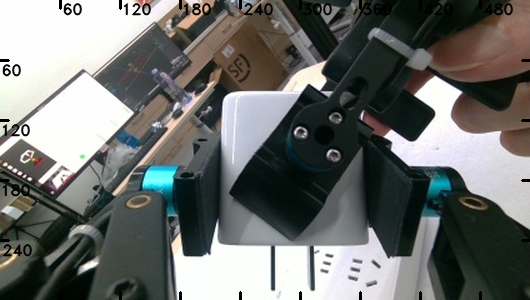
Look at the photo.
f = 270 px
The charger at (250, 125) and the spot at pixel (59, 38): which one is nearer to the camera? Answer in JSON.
{"result": "charger at (250, 125)"}
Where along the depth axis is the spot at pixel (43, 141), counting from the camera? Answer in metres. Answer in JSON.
{"result_m": 1.36}
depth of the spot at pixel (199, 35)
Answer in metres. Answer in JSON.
{"result_m": 2.68}
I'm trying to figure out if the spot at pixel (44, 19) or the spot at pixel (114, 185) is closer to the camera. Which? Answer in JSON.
{"result": "spot at pixel (114, 185)"}
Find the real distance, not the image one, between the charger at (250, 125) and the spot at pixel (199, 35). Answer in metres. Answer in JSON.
{"result_m": 2.90}
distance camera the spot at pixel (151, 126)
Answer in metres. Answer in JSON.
{"result_m": 1.67}
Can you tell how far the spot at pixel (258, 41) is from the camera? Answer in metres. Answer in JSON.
{"result_m": 2.66}
